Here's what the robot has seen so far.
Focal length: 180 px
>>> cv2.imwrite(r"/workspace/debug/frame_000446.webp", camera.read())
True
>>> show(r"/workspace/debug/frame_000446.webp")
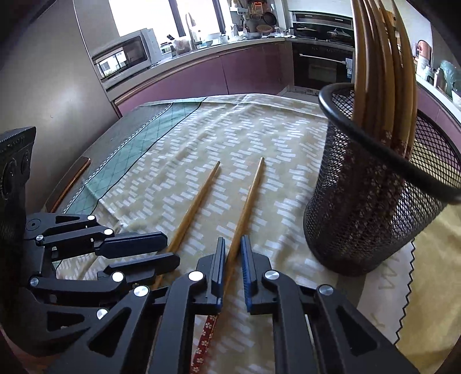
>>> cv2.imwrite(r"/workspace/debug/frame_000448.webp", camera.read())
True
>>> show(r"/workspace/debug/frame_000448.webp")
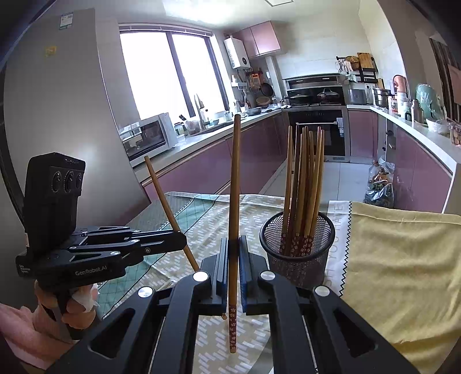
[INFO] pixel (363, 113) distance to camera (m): 1.507
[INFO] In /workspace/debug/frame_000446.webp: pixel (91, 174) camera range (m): 0.247
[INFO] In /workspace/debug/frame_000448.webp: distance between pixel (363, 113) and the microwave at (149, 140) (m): 2.289
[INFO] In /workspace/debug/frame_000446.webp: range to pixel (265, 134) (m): 0.206
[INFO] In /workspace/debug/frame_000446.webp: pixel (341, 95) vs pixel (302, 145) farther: pixel (302, 145)
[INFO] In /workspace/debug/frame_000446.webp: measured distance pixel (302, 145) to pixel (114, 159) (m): 0.292
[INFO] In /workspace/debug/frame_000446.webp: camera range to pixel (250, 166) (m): 0.177
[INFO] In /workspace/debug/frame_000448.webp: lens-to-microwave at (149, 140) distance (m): 0.952
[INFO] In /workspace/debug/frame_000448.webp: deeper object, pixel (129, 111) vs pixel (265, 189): pixel (265, 189)
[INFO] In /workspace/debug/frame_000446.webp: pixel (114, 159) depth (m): 0.254
